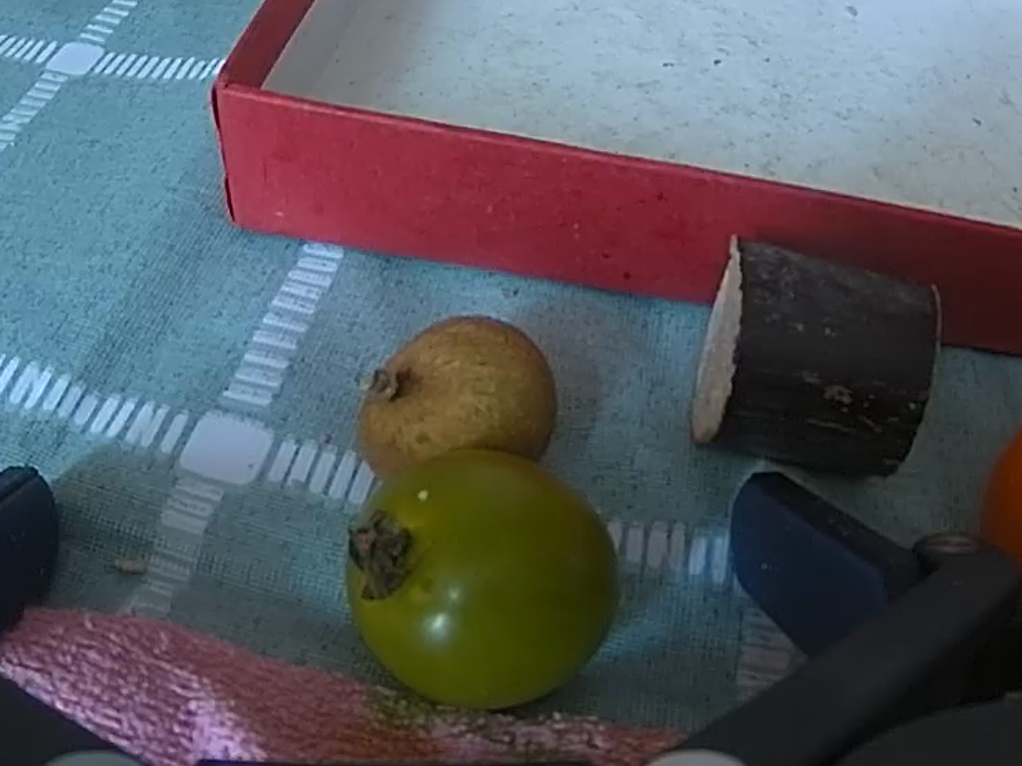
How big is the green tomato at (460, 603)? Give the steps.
True size ≈ 3.3 cm
Edge pixels: (404, 682), (553, 477)
Apparent size = √((553 − 404)² + (682 − 477)²) = 253 px
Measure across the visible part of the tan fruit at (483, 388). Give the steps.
True size ≈ 2.8 cm
Edge pixels: (362, 404), (552, 380)
Apparent size = √((552 − 362)² + (404 − 380)²) = 192 px
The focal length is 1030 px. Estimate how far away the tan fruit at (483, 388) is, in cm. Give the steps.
Depth = focal length × true size ÷ apparent size = 1030 × 2.8 ÷ 192 = 15.0 cm
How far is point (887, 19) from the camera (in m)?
0.275
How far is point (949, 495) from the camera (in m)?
0.155
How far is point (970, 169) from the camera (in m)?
0.223
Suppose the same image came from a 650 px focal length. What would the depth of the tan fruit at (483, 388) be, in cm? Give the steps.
Depth = focal length × true size ÷ apparent size = 650 × 2.8 ÷ 192 = 9.5 cm
